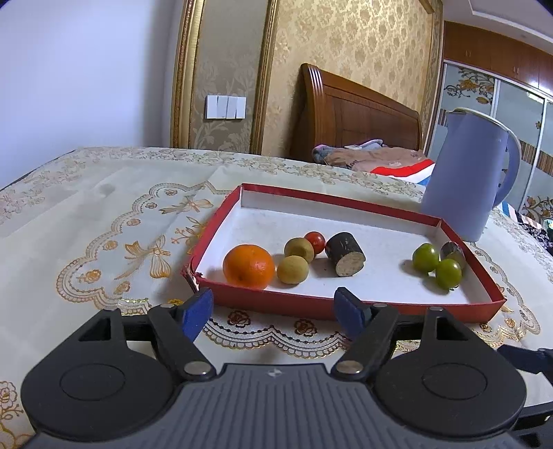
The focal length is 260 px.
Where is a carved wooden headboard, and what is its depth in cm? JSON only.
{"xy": [342, 113], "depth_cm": 129.9}
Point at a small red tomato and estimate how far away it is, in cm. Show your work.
Position in the image: (315, 237)
Endpoints: (310, 232), (322, 250)
Span in pixels = sqrt((322 - 310)^2 + (250 - 232)^2) = 22 px
Real span ≈ 2.3 cm
Depth = focal length * real span / span in pixels = 260 * 2.3 / 22 = 27.2 cm
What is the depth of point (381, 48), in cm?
144.2
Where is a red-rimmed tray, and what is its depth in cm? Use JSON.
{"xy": [263, 216], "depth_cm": 34.6}
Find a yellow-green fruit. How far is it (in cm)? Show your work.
Position in the image: (292, 270)
Endpoints: (292, 255), (292, 284)
Span in pixels = 284 - 255 = 29 px
Real span ≈ 2.6 cm
Depth = focal length * real span / span in pixels = 260 * 2.6 / 29 = 23.3 cm
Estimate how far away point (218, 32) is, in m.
0.725
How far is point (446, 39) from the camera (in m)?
2.260
